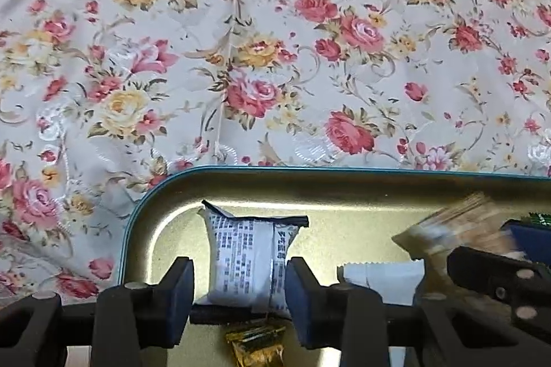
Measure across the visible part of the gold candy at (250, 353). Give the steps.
Physical span: about 2.4 cm
Edge pixels: (232, 355), (284, 350)
Apparent span = sqrt((284 - 232)^2 + (355 - 350)^2) = 52 px
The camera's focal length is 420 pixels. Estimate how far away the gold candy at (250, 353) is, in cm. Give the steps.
Distance from the camera = focal length * physical span / apparent span = 420 * 2.4 / 52 = 19.4 cm
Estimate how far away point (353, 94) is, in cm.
23.3
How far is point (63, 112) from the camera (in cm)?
22.0
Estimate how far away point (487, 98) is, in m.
0.237
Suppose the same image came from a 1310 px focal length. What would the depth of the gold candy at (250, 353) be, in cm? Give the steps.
Distance from the camera = focal length * physical span / apparent span = 1310 * 2.4 / 52 = 60.5 cm
